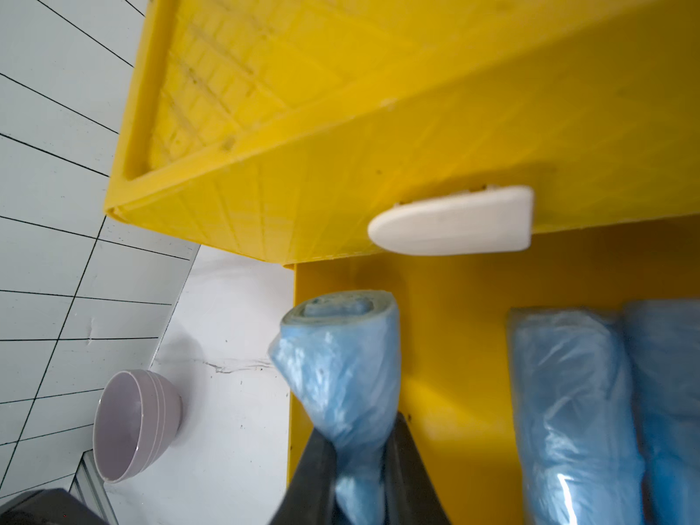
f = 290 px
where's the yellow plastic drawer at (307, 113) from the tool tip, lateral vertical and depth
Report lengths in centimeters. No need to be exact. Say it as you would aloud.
left by one centimetre, up by nine centimetres, back by zero centimetres
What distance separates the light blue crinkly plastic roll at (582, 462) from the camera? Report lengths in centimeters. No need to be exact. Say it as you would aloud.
eleven centimetres
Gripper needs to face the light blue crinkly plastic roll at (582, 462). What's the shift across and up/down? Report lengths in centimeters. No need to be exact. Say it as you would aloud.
right by eight centimetres, down by three centimetres
